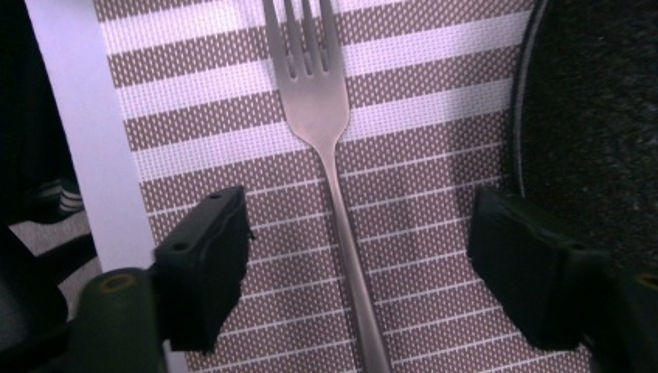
Range to the fork at pixel 329,156? In centimeters, please.
Answer: 12.2 cm
What distance is there between the striped placemat at pixel 435,70 and the fork at pixel 329,156? In centimeters, please.
Answer: 5.0 cm
Please report the distance between the lens and the striped placemat at pixel 435,70. In centimeters, please.
Answer: 12.3 cm
